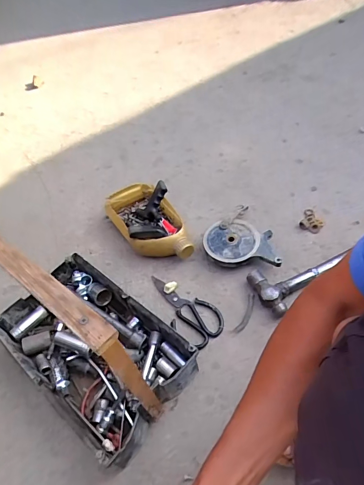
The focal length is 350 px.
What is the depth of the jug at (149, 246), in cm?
85.7
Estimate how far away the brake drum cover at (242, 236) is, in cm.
80.8
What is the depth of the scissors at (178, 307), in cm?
74.4
